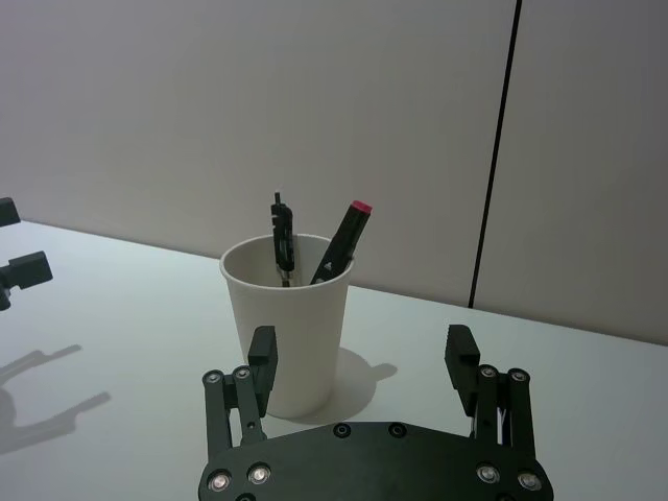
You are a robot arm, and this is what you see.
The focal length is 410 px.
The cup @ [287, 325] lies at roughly 0.245 meters from the camera.
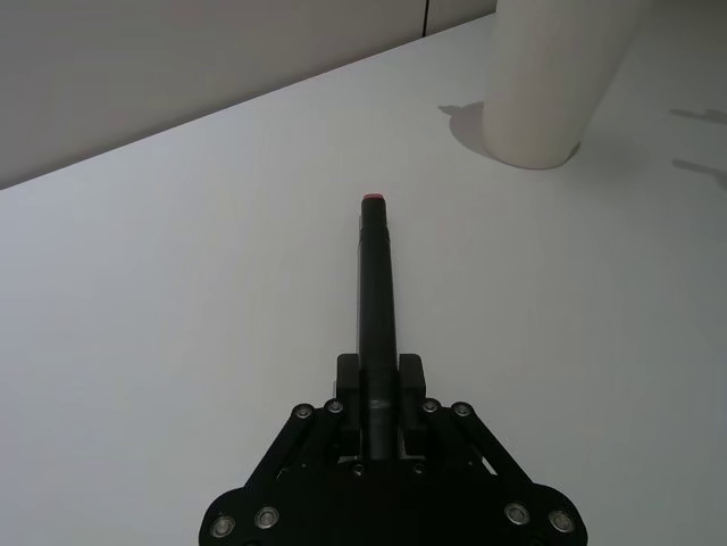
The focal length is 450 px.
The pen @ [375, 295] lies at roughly 0.192 meters from the camera.
